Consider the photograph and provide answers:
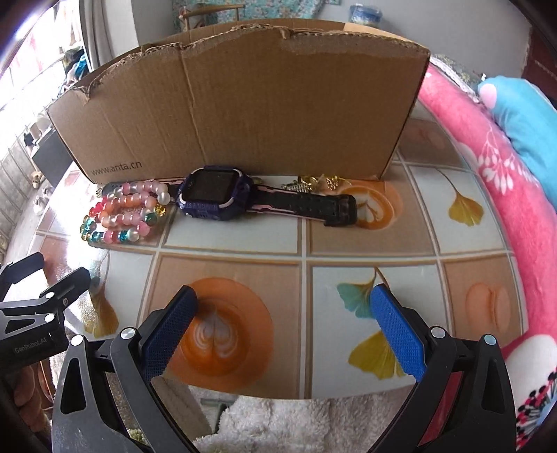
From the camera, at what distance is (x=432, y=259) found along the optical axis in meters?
0.11

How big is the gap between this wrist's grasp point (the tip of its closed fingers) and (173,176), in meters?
0.11

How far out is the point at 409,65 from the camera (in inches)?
2.57

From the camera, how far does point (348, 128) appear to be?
0.341 feet

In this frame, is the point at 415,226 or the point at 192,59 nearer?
the point at 192,59

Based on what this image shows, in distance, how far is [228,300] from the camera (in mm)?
98

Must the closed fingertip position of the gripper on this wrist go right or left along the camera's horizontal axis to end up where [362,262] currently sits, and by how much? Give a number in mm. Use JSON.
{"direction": "right", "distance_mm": 40}

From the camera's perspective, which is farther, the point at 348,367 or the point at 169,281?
the point at 169,281

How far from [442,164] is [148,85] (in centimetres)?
23.1

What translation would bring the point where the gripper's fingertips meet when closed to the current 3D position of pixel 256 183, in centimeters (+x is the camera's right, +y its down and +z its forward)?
(-1.9, -6.6, 0.4)

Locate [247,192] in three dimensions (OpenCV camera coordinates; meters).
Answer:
(-0.021, -0.021, 0.119)

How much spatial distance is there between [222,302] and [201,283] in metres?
0.02

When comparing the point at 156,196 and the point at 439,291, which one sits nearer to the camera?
the point at 439,291

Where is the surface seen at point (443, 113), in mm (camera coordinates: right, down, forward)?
(264, -194, 243)

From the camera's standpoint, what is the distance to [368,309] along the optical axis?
0.310 ft

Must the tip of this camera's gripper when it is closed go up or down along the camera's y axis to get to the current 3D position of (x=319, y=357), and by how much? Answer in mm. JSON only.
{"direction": "down", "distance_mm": 21}

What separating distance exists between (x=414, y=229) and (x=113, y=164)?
0.22 metres

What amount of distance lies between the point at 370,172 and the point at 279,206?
67 millimetres

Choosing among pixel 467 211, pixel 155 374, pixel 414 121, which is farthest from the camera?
pixel 414 121

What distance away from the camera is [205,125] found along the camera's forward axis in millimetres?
104

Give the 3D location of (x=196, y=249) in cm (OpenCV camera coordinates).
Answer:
(-4.9, 1.1, 11.2)

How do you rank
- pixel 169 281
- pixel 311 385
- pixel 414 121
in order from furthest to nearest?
pixel 414 121 → pixel 169 281 → pixel 311 385

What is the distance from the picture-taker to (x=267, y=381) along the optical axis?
3.07 inches

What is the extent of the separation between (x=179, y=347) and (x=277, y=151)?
0.394ft

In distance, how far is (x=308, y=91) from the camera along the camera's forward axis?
0.286ft

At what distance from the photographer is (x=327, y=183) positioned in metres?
0.14

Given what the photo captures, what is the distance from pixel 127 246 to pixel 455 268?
21.1 cm
